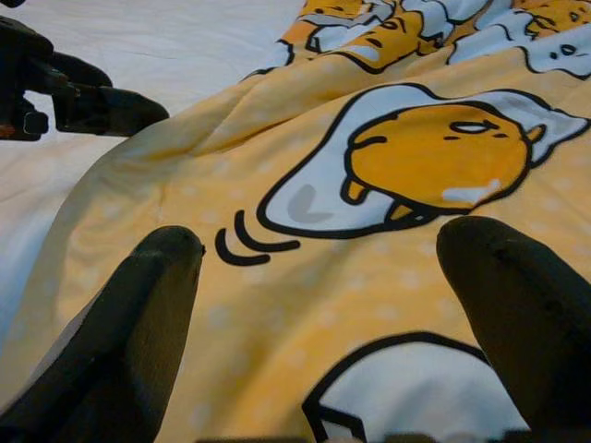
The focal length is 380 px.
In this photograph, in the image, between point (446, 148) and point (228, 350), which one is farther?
point (446, 148)

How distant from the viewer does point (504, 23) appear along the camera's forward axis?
0.490m

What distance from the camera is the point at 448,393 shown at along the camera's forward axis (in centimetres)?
17.7

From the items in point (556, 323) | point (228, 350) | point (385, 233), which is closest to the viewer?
point (556, 323)

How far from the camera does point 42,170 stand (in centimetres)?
35.8

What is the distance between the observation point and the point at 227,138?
0.278 m

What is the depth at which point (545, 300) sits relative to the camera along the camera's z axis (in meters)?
0.066

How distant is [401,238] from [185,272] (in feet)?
0.532

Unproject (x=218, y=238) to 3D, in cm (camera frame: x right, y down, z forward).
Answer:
(-4.7, 1.2, 22.6)

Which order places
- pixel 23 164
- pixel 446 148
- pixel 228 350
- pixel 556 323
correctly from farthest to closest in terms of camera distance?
1. pixel 23 164
2. pixel 446 148
3. pixel 228 350
4. pixel 556 323

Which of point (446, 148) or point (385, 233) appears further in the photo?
point (446, 148)

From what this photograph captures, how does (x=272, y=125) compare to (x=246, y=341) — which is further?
(x=272, y=125)

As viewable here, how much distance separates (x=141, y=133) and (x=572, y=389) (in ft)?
0.867

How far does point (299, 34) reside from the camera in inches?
16.83

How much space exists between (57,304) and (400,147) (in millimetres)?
247

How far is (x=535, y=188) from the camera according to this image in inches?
9.90

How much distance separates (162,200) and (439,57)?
0.345 m

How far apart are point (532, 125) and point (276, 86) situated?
21.1 centimetres

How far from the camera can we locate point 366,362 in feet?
0.616

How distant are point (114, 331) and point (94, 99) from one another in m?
0.218

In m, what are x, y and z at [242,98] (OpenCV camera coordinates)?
(-0.043, -0.097, 0.300)

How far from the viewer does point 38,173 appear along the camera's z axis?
1.161ft

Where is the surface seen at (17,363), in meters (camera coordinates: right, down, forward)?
(-0.150, 0.078, 0.201)
